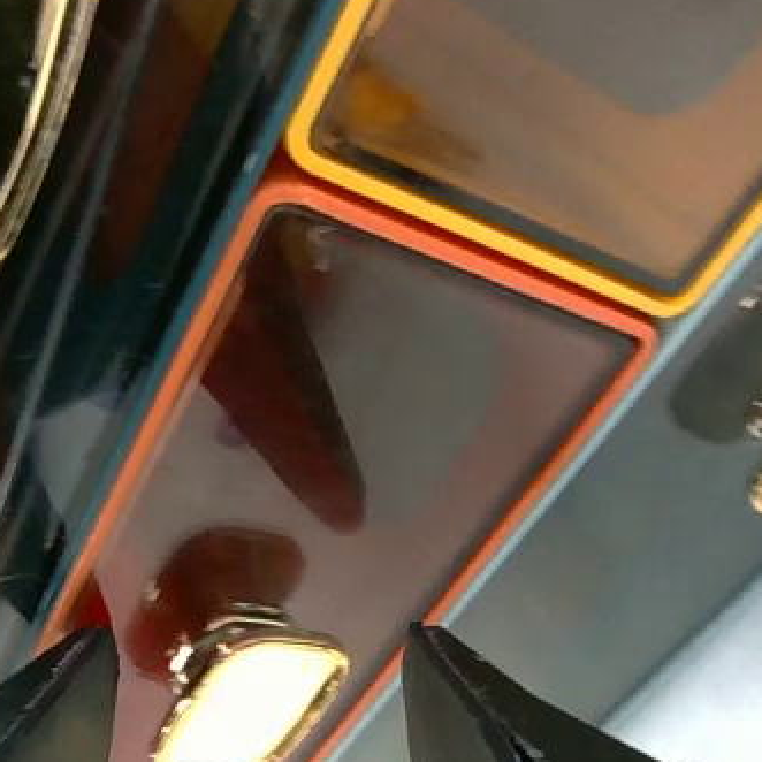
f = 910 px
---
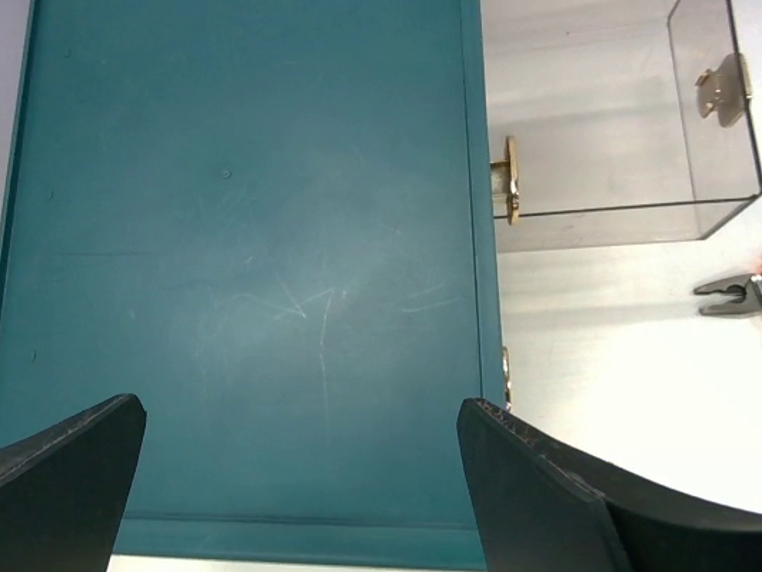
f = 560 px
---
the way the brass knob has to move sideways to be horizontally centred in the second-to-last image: right.
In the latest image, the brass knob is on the right.
